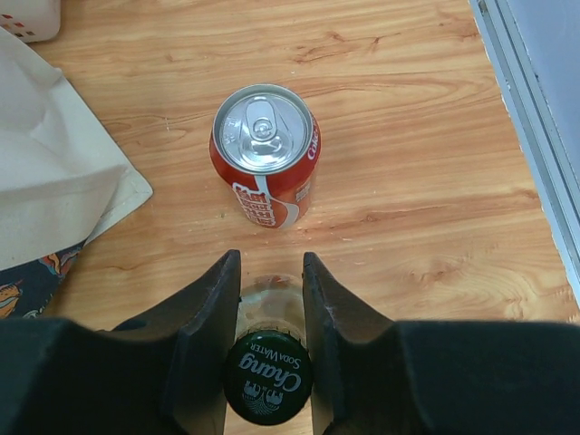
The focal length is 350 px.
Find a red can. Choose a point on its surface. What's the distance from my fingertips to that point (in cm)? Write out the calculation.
Where the fingertips would meet: pixel (272, 261), depth ≈ 14.9 cm
Red can: pixel (265, 153), depth ≈ 18.7 cm
Forward = object depth - fingertip depth = 18.7 - 14.9 = 3.8 cm
Right of the fingertips ≈ -0.5 cm
Down from the fingertips ≈ -5.2 cm
Straight-line distance = √(forward² + right² + down²) = √(3.8² + (-0.5)² + (-5.2)²) = 6.5 cm
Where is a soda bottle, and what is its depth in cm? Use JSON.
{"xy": [267, 385], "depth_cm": 9.5}
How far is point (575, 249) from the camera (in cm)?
30.5
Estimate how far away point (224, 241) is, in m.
0.29
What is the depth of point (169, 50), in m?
0.34
